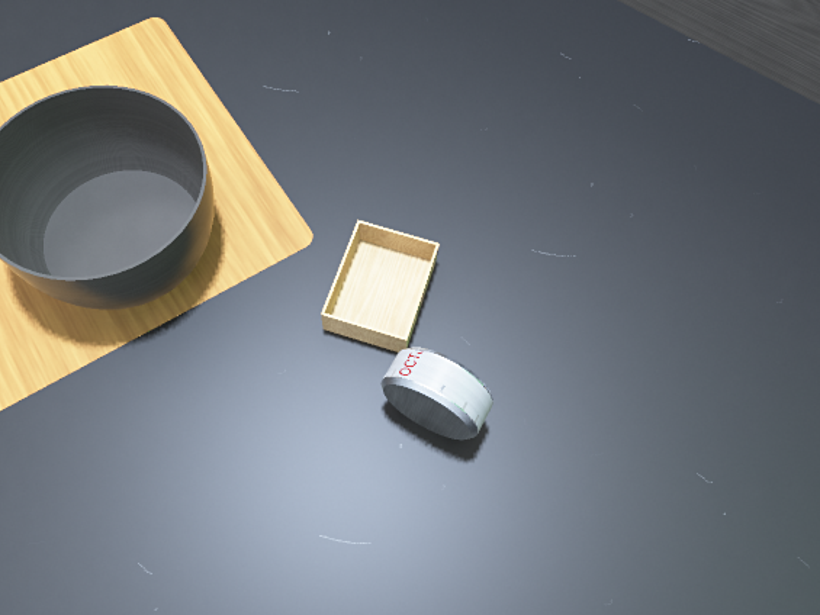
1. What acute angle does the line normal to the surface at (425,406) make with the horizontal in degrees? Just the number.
0
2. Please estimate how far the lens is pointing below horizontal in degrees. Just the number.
64
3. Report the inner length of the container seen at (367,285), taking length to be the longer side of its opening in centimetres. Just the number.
9.3
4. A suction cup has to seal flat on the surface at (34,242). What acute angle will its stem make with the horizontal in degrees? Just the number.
26
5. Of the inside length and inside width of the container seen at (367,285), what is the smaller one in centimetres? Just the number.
7.1
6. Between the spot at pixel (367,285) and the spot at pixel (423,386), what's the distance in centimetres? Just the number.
15.5
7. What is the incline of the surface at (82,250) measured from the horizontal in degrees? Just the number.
0
